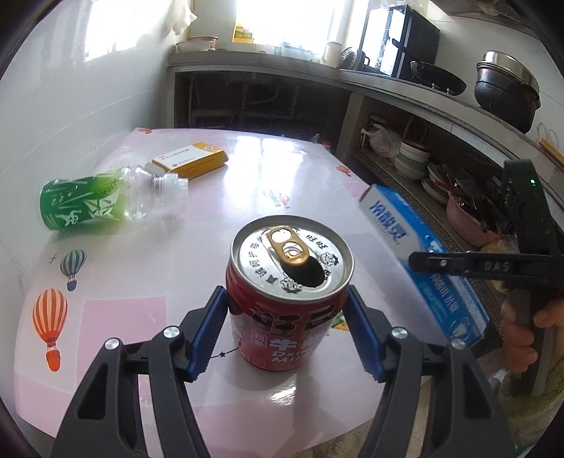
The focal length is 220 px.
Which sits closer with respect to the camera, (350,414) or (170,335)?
(170,335)

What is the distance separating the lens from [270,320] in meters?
0.095

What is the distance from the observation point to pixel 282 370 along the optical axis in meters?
0.136

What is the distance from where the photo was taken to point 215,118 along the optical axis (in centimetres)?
132.3

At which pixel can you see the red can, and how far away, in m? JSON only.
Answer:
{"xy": [289, 292], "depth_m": 0.091}

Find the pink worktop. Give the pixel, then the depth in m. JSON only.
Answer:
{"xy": [148, 268], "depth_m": 0.188}

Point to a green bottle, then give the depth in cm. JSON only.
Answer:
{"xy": [102, 201], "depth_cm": 18.5}

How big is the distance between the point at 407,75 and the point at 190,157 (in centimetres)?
121.0

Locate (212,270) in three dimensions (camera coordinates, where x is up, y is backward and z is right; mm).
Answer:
(-32, -203, -68)

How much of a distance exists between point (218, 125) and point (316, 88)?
731 mm

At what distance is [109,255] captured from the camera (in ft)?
0.609

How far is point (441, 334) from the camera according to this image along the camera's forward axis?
0.176m

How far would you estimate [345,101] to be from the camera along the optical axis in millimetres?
1123

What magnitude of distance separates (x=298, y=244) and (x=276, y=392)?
11.1 centimetres

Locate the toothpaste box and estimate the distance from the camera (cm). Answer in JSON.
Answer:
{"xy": [416, 247], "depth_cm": 20.1}

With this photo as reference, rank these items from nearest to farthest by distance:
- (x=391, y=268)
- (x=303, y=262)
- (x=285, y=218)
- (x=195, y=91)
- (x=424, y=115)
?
(x=303, y=262) < (x=285, y=218) < (x=391, y=268) < (x=424, y=115) < (x=195, y=91)

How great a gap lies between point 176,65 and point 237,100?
558mm

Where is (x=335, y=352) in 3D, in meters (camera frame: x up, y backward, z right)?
(-0.095, -0.158, 0.044)

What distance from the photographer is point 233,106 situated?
126.3cm

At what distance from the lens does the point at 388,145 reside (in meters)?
0.914

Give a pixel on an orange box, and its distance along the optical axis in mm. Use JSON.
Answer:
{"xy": [192, 159], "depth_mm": 318}

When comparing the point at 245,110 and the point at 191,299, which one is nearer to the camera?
the point at 191,299
